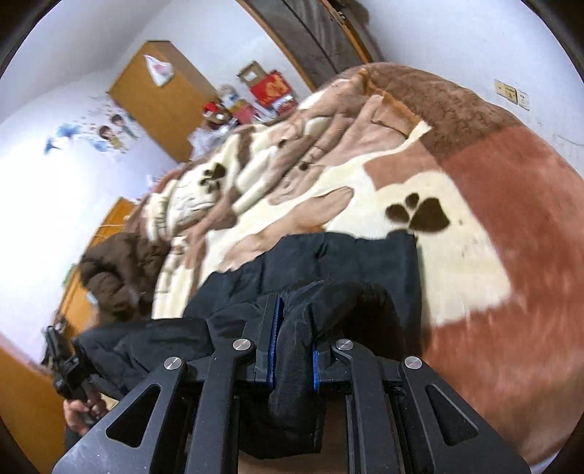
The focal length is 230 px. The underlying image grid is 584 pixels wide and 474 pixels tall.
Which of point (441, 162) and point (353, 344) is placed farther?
point (441, 162)

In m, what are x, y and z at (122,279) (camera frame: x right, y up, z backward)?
(-0.731, -0.151, -0.768)

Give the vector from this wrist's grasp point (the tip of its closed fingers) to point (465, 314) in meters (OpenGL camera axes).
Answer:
(0.226, -0.054, -0.085)

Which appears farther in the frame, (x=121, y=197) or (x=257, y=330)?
(x=121, y=197)

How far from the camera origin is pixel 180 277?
71.5 centimetres

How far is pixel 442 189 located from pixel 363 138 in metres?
0.32

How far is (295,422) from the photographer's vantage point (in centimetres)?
6.5

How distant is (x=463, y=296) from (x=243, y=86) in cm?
288.3

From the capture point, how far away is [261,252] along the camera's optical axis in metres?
0.54

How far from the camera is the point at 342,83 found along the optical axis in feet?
2.12

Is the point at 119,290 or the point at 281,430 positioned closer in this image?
the point at 281,430

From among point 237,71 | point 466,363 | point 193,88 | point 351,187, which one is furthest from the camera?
point 237,71

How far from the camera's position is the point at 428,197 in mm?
325

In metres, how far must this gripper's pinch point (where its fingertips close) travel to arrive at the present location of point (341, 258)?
0.20

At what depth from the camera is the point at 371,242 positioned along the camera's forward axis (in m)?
0.31

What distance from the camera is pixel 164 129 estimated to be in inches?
78.93

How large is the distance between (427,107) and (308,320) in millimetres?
584

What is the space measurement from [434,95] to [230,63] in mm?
2563

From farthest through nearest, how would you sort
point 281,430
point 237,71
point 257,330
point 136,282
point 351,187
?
point 237,71
point 136,282
point 351,187
point 257,330
point 281,430

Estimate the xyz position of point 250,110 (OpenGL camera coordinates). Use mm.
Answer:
(-467, 1564, -2242)

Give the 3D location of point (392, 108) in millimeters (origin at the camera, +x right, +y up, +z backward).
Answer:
(294, 393, -510)

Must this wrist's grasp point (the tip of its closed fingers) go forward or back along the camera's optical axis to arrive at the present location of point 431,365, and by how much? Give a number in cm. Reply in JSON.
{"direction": "forward", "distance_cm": 8.0}

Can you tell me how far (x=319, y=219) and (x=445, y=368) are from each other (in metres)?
0.37

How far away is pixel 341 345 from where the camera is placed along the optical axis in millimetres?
80

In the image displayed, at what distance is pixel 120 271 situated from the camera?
70.4cm

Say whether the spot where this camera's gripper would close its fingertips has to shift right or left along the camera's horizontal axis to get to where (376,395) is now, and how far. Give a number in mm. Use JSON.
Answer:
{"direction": "right", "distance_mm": 25}

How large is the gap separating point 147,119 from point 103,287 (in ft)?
7.07
